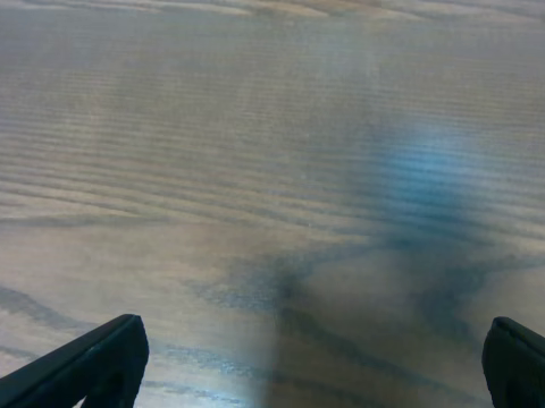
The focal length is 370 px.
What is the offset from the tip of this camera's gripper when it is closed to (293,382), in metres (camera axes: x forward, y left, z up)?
(0.081, -0.001, -0.052)

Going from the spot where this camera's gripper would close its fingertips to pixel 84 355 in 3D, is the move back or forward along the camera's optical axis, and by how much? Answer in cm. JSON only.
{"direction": "back", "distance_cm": 1.8}

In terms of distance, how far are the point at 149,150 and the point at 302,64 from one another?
12.1cm

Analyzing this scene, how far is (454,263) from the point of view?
0.19 metres

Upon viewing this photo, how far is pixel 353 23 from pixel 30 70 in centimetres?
24.9

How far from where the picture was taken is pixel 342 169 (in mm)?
221

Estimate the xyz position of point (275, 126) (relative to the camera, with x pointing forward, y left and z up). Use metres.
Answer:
(0.243, -0.003, 0.051)

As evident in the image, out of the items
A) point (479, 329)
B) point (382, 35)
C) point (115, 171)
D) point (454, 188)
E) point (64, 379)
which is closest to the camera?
point (64, 379)

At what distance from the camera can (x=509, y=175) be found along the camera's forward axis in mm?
203

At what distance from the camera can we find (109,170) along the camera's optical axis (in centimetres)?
24.7

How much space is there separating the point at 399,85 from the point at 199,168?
0.14m

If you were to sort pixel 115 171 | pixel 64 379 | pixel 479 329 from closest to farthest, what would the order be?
pixel 64 379 → pixel 479 329 → pixel 115 171

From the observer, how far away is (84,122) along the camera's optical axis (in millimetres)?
267

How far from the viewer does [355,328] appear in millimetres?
181

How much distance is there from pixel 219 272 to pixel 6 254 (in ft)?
0.42

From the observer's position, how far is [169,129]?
0.25 meters

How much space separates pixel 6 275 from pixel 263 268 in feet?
0.49

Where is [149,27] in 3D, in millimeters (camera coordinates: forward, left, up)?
(303, 97, 140)

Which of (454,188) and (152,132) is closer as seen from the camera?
(454,188)

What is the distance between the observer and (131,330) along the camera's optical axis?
0.306 ft

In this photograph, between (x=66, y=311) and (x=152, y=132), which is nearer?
(x=66, y=311)

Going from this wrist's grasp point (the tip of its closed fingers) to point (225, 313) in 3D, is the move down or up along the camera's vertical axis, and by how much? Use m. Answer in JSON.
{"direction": "down", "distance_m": 0.023}

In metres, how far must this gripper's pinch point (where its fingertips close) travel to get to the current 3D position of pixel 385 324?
0.10

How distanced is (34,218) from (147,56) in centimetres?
14.0

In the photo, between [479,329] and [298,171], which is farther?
[298,171]

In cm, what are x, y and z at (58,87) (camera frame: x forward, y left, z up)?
(28.7, 15.6, 8.5)

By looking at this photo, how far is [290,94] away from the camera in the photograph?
25.2 cm
